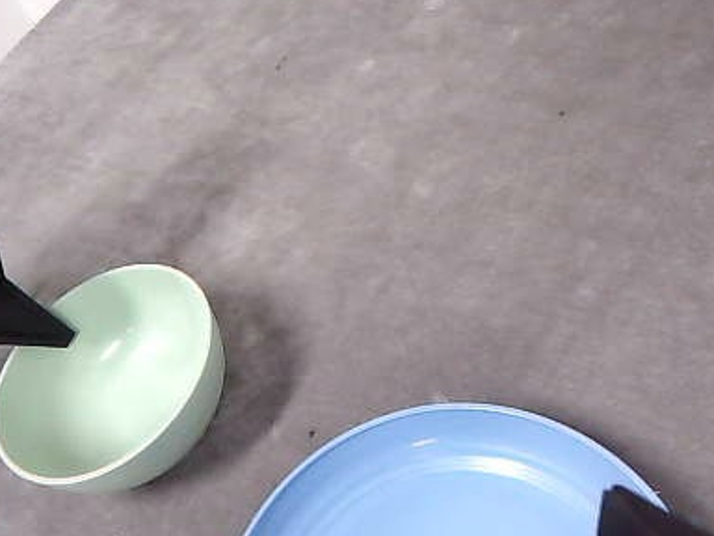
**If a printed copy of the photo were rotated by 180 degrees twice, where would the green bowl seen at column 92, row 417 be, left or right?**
left

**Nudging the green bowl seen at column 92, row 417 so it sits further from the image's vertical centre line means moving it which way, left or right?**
left

